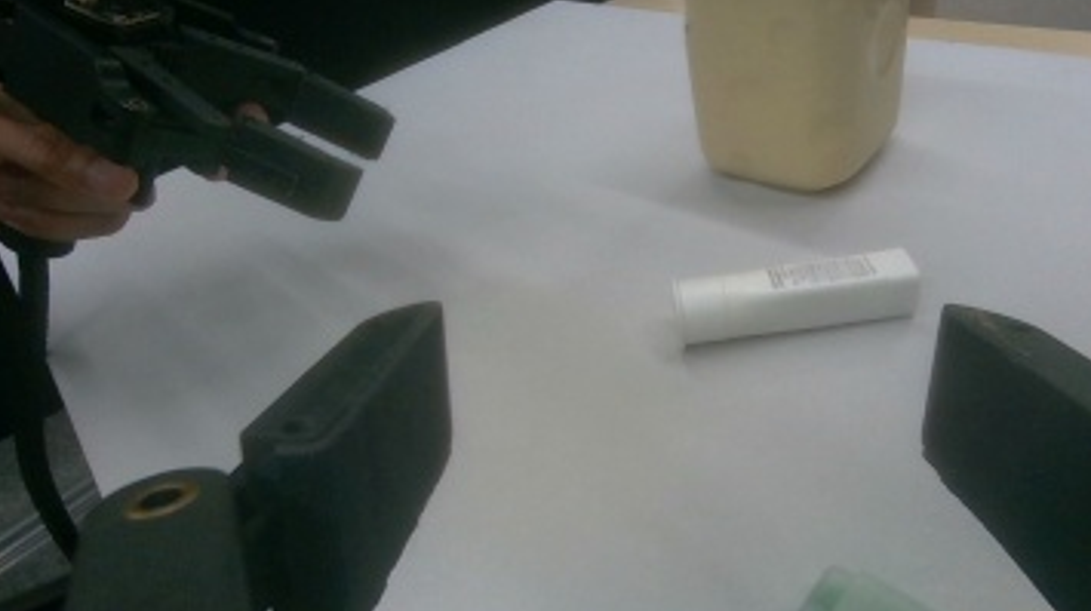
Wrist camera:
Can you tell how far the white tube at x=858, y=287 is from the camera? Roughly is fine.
The white tube at x=858, y=287 has a depth from the camera of 24 cm.
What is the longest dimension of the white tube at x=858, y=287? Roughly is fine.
End to end, the white tube at x=858, y=287 spans about 9 cm.
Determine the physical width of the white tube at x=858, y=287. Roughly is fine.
To grasp the white tube at x=858, y=287, the gripper must open about 2 cm.
